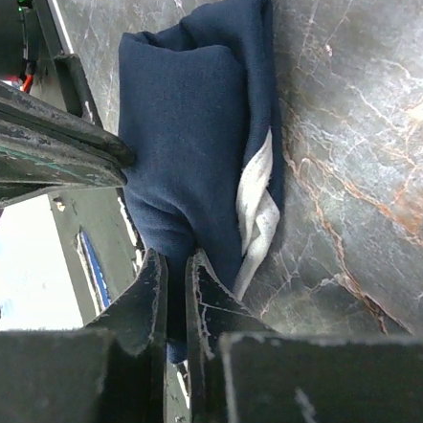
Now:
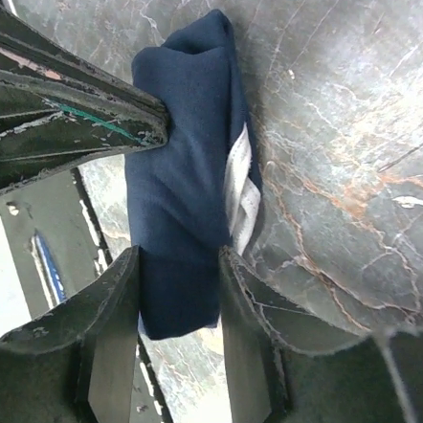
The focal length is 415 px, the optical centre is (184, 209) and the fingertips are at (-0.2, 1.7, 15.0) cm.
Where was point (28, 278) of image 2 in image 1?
[76, 274]
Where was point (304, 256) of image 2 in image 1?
[346, 275]
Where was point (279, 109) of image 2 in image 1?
[315, 95]
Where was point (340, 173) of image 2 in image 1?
[389, 174]
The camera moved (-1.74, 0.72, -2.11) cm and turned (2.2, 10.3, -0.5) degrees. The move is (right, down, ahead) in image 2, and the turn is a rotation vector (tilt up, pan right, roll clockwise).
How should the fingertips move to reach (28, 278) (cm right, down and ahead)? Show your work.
Same point in image 1: (76, 274)
Lens distortion: small
Without the rotation = (76, 274) rotated by (-2.2, -10.3, 0.5) degrees = (-10, 294)
Disparity in x = -10 - 28 = -38 px
Pixels from centre = -10 - 184 = -194 px
Depth = (focal length * move right - pixels from centre * move ahead) / disparity = (415 * (-1.74) - (-194) * (-2.11)) / (-38) = (-722.1 - 409.34) / (-38) = -1131.44 / (-38) = 29.8 cm
Right of the camera = (x - centre x) * depth / focal length = (28 - 184) * 29.8 / 415 = -11.2 cm
Down from the camera = (y - centre y) * depth / focal length = (278 - 209) * 29.8 / 415 = 5.0 cm
From the fingertips = (right, down, depth) - fingertips = (-11.2, 5.0, 29.8) - (-0.2, 1.7, 15.0) = (-11.0, 3.3, 14.8) cm
Is that point where the fingertips would close? no
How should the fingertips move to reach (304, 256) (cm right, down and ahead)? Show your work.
Same point in image 1: (346, 275)
Lens distortion: small
Without the rotation = (346, 275) rotated by (-2.2, -10.3, 0.5) degrees = (265, 289)
Disparity in x = 265 - 304 = -39 px
Pixels from centre = 265 - 184 = 81 px
Depth = (focal length * move right - pixels from centre * move ahead) / disparity = (415 * (-1.74) - 81 * (-2.11)) / (-39) = (-722.1 - (-170.91)) / (-39) = -551.19 / (-39) = 14.1 cm
Right of the camera = (x - centre x) * depth / focal length = (304 - 184) * 14.1 / 415 = 4.1 cm
Down from the camera = (y - centre y) * depth / focal length = (256 - 209) * 14.1 / 415 = 1.6 cm
From the fingertips = (right, down, depth) - fingertips = (4.1, 1.6, 14.1) - (-0.2, 1.7, 15.0) = (4.3, -0.1, -0.9) cm
Is that point where the fingertips would close? maybe
